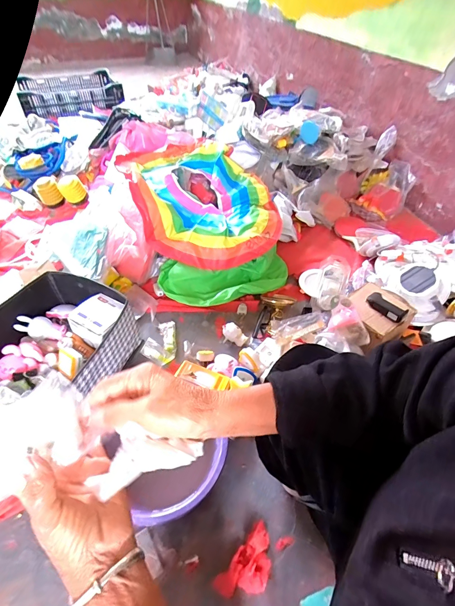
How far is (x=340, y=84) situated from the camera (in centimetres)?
156.1

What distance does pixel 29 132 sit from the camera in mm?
1612

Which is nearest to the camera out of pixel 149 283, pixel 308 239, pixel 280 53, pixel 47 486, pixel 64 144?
pixel 47 486

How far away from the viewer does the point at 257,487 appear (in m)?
0.717

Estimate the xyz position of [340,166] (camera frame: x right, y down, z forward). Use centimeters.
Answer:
(48.4, -58.6, 136.7)

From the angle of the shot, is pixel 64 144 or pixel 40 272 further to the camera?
pixel 64 144

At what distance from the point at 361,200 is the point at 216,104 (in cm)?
76.8

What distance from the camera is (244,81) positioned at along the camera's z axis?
2181 millimetres

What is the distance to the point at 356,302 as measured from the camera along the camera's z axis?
2.859 feet

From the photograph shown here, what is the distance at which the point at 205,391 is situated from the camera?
0.292 m

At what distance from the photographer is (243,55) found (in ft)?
7.060

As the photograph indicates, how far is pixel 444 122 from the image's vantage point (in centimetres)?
137.9

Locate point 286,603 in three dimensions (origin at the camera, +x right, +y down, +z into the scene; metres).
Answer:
(0.108, 0.548, 0.583)

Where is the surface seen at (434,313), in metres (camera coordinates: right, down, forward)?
(0.634, 0.033, 0.978)

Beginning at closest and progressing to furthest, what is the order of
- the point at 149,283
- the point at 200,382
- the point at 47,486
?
1. the point at 47,486
2. the point at 200,382
3. the point at 149,283

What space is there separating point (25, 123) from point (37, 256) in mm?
907

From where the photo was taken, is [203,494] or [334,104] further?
[334,104]

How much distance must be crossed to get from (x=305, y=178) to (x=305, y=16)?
1.192 meters

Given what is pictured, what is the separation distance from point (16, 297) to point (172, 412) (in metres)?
0.817

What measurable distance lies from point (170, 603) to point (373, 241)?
3.812 feet

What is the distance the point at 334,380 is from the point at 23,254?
1294 mm

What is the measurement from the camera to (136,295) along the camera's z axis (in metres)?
1.046
